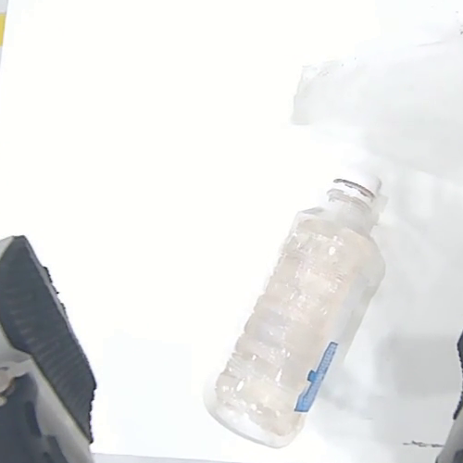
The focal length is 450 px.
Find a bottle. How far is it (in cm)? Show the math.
Position in the image: (297, 328)
Edge pixels: (246, 438), (372, 179)
Size in pixels = sqrt((372 - 246)**2 + (438 - 179)**2) = 288 px
True size ~ 17.0 cm
Depth = focal length * true size / size in pixels = 450 * 17.0 / 288 = 26.6 cm
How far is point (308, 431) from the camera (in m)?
0.310
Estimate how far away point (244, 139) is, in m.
0.347
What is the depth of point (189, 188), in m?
0.350
